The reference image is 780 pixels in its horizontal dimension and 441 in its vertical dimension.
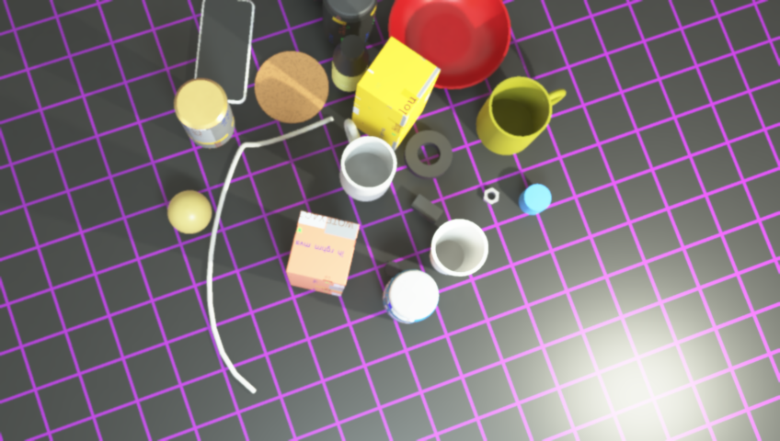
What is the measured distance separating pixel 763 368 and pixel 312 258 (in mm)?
672

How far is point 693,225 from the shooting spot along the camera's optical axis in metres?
1.383

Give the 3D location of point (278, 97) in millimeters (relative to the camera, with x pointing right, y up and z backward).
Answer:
(-154, 169, -1358)

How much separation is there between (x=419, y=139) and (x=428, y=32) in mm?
158

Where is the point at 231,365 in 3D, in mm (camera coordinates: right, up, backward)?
(-210, -192, -1304)

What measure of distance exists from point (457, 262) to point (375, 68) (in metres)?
0.316

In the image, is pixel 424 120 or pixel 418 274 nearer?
pixel 418 274

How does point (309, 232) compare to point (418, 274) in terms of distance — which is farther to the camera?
point (418, 274)

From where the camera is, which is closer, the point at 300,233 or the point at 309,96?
the point at 300,233

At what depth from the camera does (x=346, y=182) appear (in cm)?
128.8

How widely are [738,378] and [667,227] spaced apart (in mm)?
229

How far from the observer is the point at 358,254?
1.342 m

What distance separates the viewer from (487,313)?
1.344m

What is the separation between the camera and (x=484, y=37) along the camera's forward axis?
1.388 metres

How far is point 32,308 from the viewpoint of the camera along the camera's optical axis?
130.0 cm

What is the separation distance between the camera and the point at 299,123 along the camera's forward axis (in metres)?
1.360

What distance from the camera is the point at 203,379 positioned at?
1.304 m
